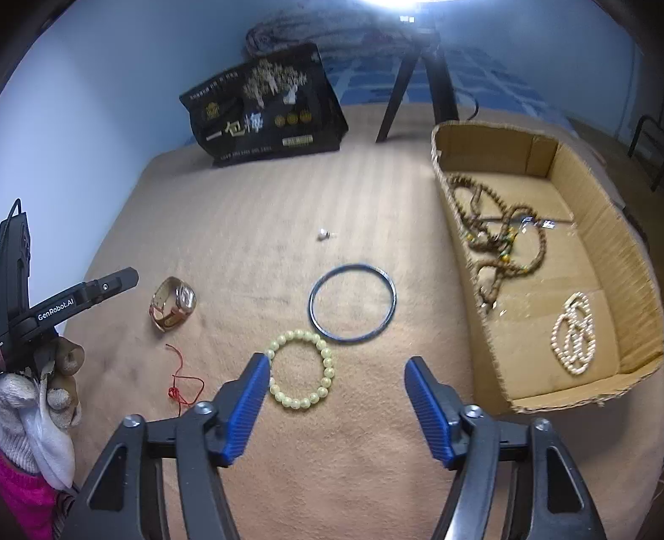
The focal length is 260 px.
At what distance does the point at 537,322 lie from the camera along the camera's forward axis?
0.152 metres

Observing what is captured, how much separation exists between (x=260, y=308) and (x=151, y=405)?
0.541 ft

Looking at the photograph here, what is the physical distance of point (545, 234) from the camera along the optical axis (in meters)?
0.190

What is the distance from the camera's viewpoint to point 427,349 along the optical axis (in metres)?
0.173

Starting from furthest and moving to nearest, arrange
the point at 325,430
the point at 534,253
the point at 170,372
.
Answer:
1. the point at 170,372
2. the point at 534,253
3. the point at 325,430

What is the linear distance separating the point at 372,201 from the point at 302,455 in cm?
24.2

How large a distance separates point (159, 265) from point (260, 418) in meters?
0.255

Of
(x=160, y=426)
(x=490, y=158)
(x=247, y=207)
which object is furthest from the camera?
(x=247, y=207)

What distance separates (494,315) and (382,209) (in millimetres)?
149

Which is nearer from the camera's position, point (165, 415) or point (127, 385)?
point (165, 415)

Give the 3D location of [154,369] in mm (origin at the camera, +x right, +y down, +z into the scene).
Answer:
(-192, 103, 216)

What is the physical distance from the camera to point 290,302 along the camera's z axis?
0.222 metres

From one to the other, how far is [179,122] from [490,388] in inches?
34.85

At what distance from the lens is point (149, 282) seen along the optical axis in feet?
0.953

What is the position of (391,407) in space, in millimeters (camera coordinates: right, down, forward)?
(41, 93, 157)

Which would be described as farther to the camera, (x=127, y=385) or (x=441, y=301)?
(x=127, y=385)

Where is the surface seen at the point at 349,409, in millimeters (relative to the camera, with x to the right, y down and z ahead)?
(12, 97, 163)

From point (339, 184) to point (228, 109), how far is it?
225 millimetres

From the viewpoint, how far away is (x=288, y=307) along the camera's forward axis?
0.220 meters

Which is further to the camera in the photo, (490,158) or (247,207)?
(247,207)

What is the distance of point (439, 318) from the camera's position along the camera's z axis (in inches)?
7.20

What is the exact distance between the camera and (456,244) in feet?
0.618

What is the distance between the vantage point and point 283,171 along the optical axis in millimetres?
340
